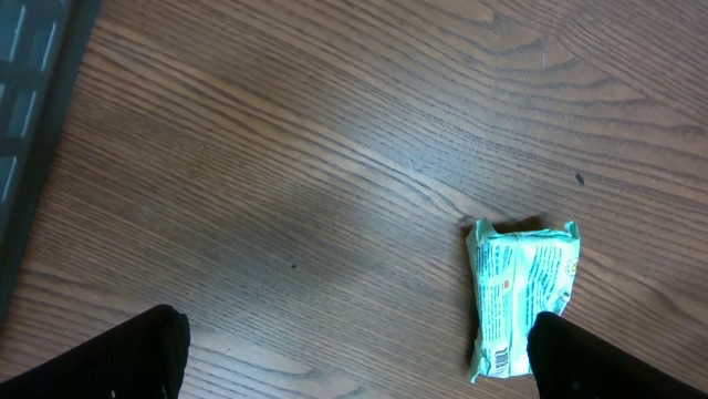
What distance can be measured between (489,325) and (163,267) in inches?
8.99

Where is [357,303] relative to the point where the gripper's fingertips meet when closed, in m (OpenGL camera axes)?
(0.003, -0.041, -0.167)

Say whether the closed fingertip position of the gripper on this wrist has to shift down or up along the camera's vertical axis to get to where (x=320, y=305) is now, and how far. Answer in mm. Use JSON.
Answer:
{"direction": "down", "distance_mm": 42}

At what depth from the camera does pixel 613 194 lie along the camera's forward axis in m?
0.271

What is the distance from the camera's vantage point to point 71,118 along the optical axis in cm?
23.1

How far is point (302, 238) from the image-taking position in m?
0.253

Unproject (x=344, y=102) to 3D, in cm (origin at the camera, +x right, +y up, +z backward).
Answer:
(-0.7, 6.7, -24.4)

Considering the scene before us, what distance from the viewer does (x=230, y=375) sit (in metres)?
0.260

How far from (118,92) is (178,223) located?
9.3 centimetres

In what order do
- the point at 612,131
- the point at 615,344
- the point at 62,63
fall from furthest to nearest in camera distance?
1. the point at 615,344
2. the point at 612,131
3. the point at 62,63

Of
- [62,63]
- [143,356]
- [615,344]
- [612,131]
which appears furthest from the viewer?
[615,344]

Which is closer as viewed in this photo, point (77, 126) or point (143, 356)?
point (143, 356)

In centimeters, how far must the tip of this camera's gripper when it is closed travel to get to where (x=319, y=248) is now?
16.2

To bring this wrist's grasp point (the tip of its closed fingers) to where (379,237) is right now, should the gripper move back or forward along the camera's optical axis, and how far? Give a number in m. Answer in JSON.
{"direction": "forward", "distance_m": 0.163}

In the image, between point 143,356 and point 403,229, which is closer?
point 143,356

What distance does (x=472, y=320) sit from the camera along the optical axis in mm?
272

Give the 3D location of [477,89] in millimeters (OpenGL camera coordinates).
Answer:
(86, 78, -252)

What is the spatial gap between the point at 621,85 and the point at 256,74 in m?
0.262

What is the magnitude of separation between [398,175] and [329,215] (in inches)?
2.22

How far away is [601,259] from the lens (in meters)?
0.276

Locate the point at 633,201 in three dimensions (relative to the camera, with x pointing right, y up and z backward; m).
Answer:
(0.213, 0.000, -0.273)

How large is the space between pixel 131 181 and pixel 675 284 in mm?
417

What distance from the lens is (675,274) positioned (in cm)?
28.4

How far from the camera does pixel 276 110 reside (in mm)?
241

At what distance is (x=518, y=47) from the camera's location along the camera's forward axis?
25.1 centimetres

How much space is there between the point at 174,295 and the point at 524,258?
0.241 metres

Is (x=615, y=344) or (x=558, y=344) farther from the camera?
(x=615, y=344)
